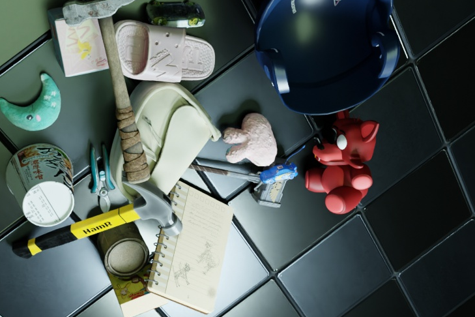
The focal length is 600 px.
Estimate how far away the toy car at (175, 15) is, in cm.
104.3
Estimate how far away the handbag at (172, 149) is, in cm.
107.4
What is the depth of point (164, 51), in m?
0.982
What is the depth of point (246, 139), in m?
1.147
